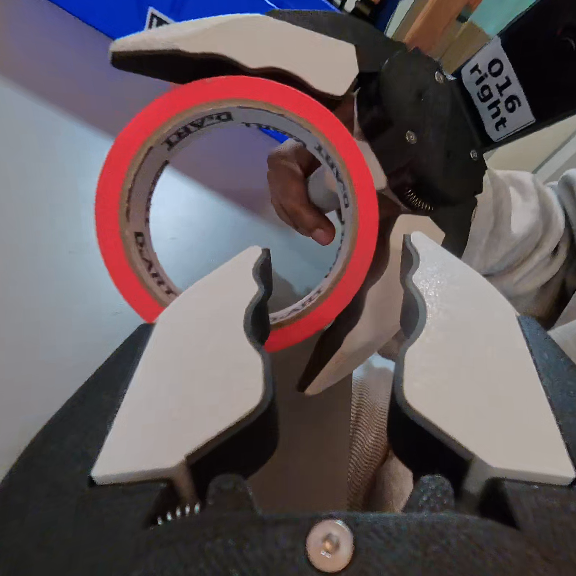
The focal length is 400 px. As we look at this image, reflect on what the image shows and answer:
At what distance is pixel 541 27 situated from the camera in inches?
5.19

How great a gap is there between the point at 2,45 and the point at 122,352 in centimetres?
31.5

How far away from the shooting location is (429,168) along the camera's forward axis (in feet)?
0.552

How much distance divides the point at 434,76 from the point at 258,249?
0.431ft

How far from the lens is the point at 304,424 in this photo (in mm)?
208

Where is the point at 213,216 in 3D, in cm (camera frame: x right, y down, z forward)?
(-4.9, -5.1, 28.2)

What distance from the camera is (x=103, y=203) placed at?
13.8cm

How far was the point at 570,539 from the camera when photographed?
5.1 centimetres

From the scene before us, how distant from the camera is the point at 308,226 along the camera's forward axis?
0.736 feet

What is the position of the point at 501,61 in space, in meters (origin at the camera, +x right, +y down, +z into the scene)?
(0.091, -0.096, 0.155)

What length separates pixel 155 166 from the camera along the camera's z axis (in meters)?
0.151

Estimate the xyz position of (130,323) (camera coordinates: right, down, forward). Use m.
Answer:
(-0.074, 0.016, 0.203)

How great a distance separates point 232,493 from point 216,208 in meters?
0.248

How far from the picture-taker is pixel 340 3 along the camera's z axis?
1508 mm

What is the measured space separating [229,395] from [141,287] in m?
0.077

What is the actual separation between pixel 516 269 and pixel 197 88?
29.6 centimetres

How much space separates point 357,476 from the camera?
216mm
